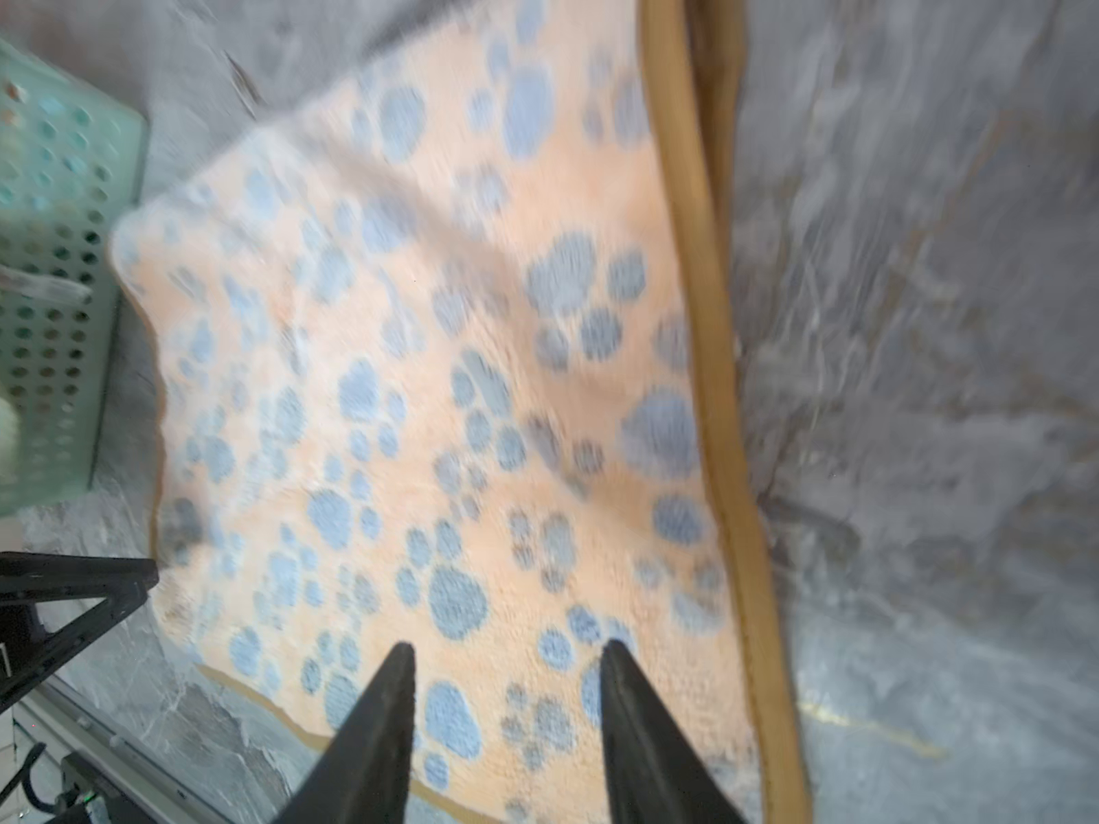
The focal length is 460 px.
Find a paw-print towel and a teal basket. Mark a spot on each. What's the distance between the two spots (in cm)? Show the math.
Paw-print towel: pixel (407, 287), depth ≈ 18.7 cm
Teal basket: pixel (59, 158), depth ≈ 30.2 cm
Gap across the image ≈ 27.4 cm
Depth gap = 30.2 - 18.7 = 11.5 cm
Distance = sqrt(gap across the image^2 + depth gap^2) = sqrt(27.4^2 + 11.5^2) = 29.7 cm
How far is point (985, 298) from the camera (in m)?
0.109
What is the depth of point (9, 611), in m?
0.230
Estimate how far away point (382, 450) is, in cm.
19.7
